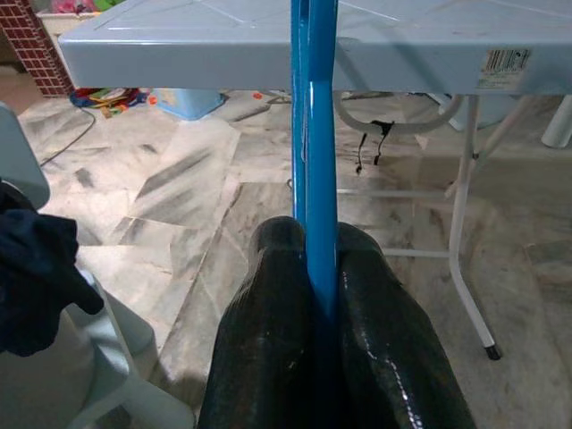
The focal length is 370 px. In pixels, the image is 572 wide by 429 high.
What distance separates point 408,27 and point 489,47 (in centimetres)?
6.3

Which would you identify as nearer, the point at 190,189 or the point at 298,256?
the point at 298,256

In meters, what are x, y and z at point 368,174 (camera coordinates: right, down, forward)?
(0.284, -0.139, 1.290)

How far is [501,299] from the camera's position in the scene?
0.90 m

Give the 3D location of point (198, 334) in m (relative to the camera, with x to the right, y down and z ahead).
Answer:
(-0.224, 0.301, 0.900)

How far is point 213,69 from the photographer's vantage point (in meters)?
0.31

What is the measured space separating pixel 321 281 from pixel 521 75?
0.942 feet

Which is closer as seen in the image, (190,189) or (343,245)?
(343,245)

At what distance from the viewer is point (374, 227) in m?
1.10

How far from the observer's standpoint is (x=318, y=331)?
66 millimetres

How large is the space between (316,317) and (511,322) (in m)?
0.99

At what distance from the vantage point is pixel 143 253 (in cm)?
109.7

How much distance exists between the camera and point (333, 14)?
79mm

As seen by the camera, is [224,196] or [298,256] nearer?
[298,256]

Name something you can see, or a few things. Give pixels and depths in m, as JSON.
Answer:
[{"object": "blue bar", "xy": [315, 106], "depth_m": 0.080}]

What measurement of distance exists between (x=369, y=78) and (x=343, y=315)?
262 mm

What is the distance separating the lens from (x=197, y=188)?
1298 mm

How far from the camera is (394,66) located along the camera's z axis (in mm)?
278
